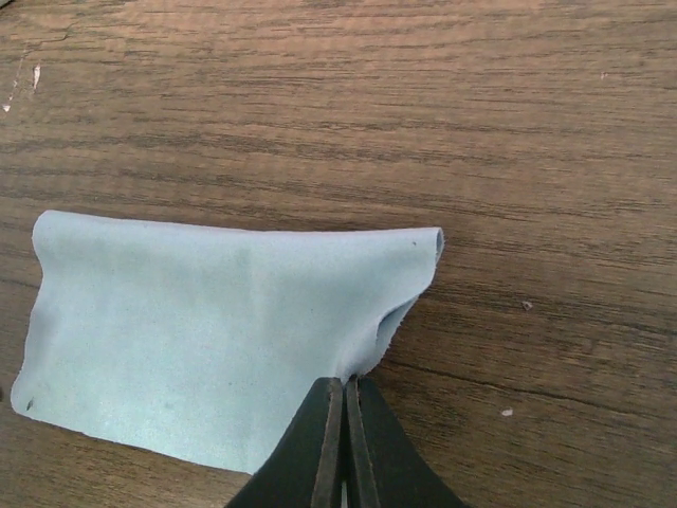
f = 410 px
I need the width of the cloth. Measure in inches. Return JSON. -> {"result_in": 3}
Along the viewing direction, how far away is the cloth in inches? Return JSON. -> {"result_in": 5}
